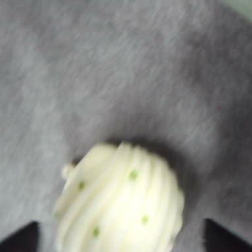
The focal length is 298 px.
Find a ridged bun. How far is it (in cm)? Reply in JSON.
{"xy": [118, 213], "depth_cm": 10.9}
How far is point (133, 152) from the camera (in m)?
0.12
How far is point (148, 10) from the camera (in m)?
0.13
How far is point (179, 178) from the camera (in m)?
0.14
